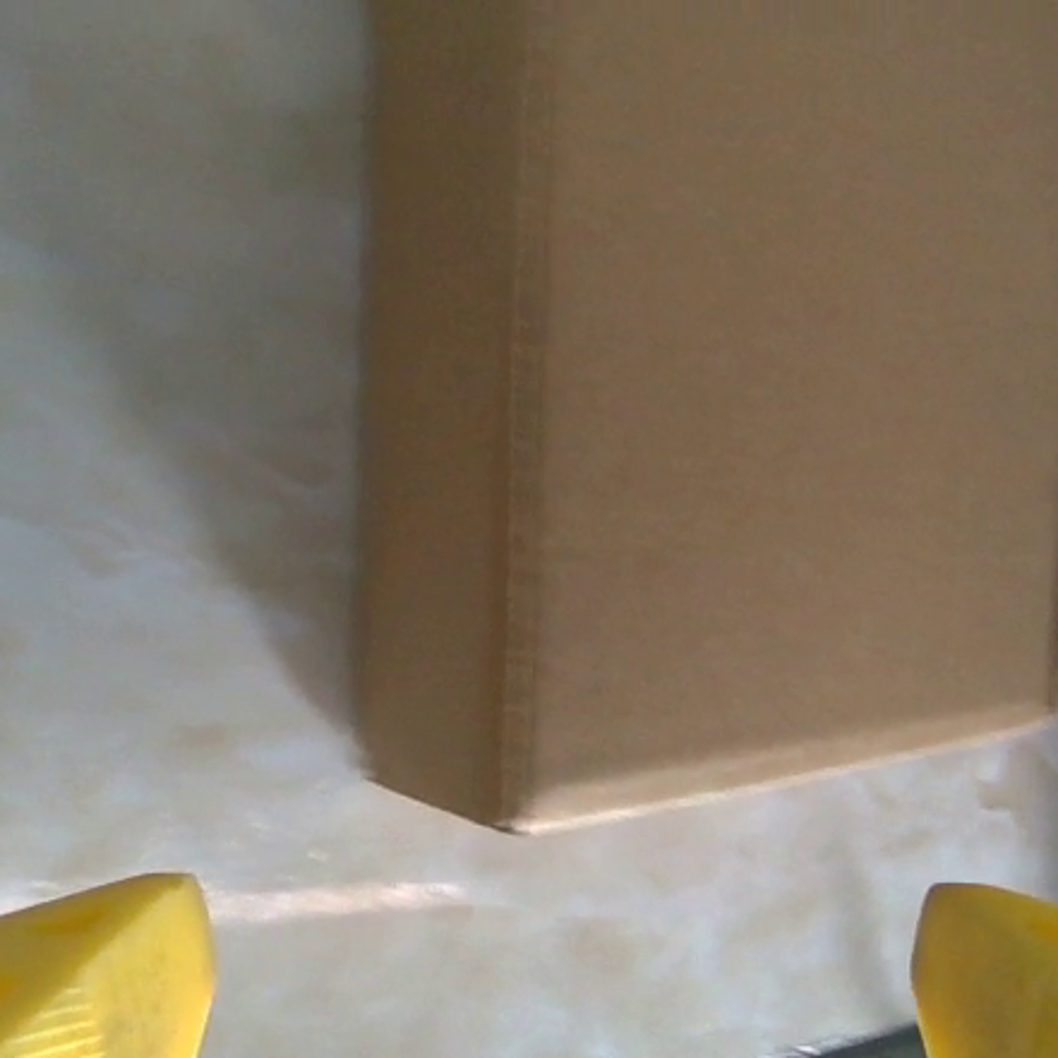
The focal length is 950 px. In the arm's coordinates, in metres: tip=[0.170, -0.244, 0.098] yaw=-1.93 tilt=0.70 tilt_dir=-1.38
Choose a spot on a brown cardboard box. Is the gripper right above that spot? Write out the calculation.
Brown cardboard box: pixel (732, 277)
Where the gripper would land: (266, 730)
Gap right in the picture ≈ 0.056 m
Gap up in the picture ≈ 0.076 m
Picture right, in the arm's axes = (cos(yaw), sin(yaw)) = (cos(-1.93), sin(-1.93)) = (-0.352, -0.936)
Picture up, in the arm's axes = (-sin(yaw), cos(yaw)) = (0.936, -0.352)
Move = gap right · picture right + gap up · picture up = 0.056 · (-0.352, -0.936) + 0.076 · (0.936, -0.352) = (0.051, -0.079) m
Target = tip + move = (0.170, -0.244) + (0.051, -0.079) = (0.221, -0.323) m
Distance to move = √(0.051² + (-0.079)²) = 0.094 m
Lined up (within 0.02 m)? 0.094 ≥ 0.02, so no
